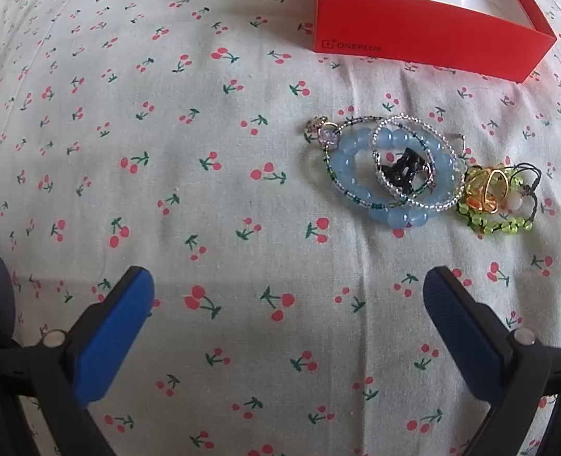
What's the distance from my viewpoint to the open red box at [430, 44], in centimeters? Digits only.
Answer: 16.8
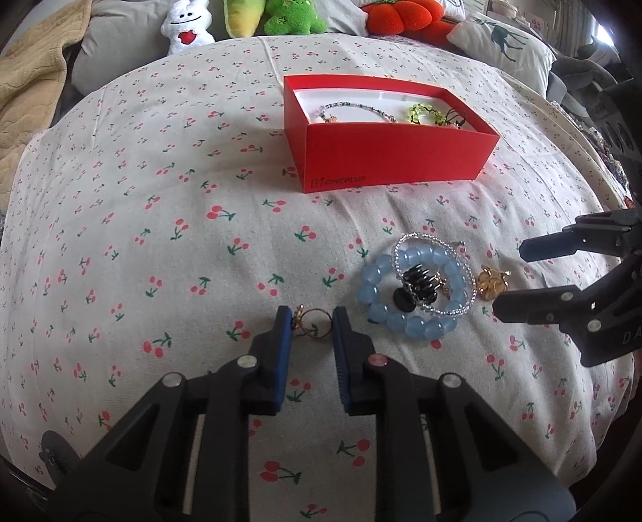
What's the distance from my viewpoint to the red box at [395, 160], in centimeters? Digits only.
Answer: 16.2
